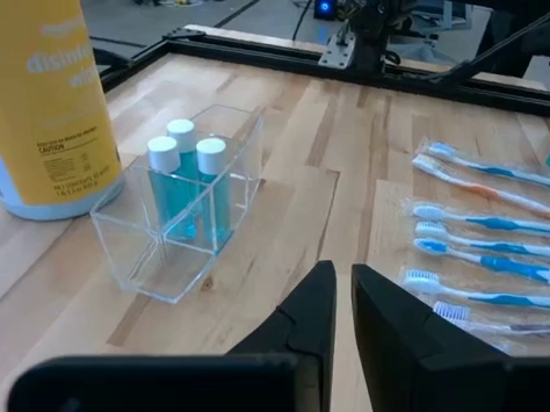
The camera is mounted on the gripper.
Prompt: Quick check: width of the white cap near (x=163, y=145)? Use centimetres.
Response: 2.4

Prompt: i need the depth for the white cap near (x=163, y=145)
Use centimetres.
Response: 29.9

